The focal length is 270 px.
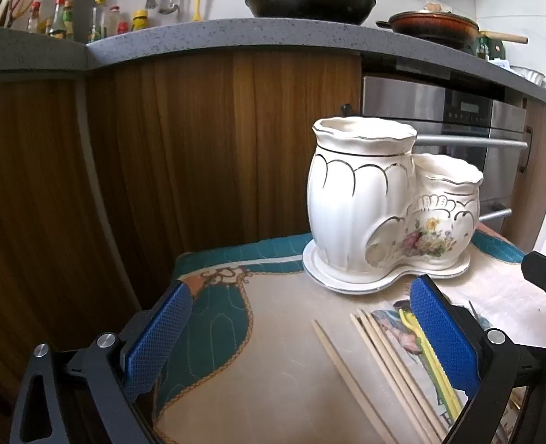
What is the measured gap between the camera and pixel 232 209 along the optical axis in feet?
1.544

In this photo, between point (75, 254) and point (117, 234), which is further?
point (117, 234)

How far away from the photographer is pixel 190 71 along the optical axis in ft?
1.155

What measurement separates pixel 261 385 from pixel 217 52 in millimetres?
414

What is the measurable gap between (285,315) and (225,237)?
0.942 feet

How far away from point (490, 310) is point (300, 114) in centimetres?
38.5

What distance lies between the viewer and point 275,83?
0.386 meters

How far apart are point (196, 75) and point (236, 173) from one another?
0.172m

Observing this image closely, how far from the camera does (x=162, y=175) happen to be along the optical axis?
1.374 ft

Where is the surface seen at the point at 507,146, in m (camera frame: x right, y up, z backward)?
(0.587, 0.184, -0.477)

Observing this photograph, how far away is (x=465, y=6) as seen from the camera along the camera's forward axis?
0.789m

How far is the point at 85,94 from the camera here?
1.078 feet

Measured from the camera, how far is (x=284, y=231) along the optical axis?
20.18 inches

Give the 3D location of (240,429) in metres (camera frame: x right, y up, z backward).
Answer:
(-0.025, -0.134, -0.139)

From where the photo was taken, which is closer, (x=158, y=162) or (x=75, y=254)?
(x=75, y=254)

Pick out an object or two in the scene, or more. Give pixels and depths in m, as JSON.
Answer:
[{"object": "white double-pot ceramic utensil holder", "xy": [390, 214], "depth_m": 0.190}]

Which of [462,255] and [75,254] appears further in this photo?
[75,254]

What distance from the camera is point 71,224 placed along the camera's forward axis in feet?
1.041
